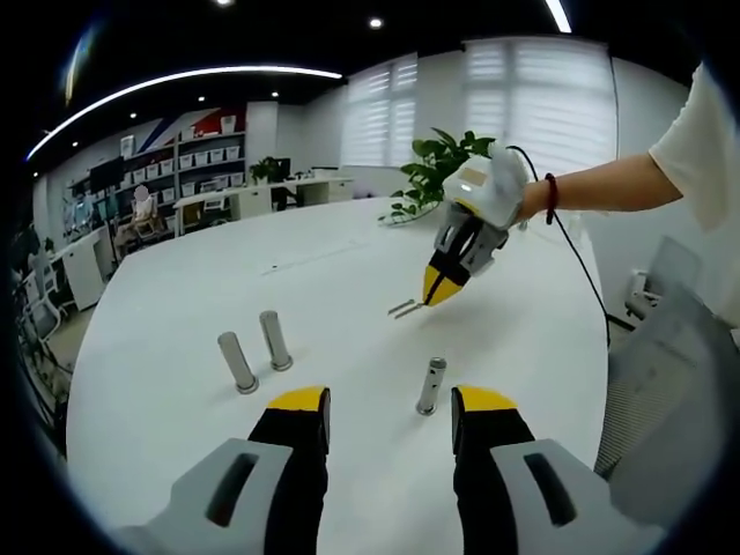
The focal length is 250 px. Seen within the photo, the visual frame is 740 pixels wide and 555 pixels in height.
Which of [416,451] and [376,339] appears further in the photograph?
[376,339]

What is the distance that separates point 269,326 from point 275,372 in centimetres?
5.8

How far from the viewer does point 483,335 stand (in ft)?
0.996

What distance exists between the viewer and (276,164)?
9.618 feet

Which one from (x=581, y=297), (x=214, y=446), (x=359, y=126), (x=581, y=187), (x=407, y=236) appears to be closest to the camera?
(x=214, y=446)

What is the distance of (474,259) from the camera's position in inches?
10.40

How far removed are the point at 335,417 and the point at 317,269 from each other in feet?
1.039

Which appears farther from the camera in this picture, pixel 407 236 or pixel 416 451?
pixel 407 236

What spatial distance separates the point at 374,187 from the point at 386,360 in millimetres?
3602

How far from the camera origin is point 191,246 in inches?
22.61

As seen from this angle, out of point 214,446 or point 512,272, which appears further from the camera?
point 512,272

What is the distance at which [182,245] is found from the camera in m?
0.586

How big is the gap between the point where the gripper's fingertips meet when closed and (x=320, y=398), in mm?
40

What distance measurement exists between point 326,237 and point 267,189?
7.889 ft

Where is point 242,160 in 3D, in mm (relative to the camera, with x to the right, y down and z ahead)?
(-2941, -2471, 3868)

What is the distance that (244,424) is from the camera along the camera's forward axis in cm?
16.5

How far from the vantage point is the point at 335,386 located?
223 mm

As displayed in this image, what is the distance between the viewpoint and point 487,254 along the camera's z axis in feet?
0.840

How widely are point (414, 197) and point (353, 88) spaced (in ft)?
13.070

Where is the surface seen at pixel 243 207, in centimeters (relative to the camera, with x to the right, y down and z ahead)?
(-166.3, -86.0, 238.0)

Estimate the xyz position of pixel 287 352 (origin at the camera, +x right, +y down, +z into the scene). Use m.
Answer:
(-0.107, 0.075, 0.239)

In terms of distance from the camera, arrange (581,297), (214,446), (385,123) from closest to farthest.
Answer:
(214,446), (581,297), (385,123)

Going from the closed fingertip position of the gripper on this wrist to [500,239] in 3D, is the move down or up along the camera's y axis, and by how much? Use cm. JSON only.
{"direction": "up", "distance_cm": 10.5}

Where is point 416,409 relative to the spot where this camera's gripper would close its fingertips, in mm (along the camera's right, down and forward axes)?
(24, 60, 88)

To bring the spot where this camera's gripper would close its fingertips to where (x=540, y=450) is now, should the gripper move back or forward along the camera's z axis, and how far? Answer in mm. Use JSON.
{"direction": "back", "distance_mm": 62}

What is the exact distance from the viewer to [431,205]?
2.673ft

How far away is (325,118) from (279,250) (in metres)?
4.756
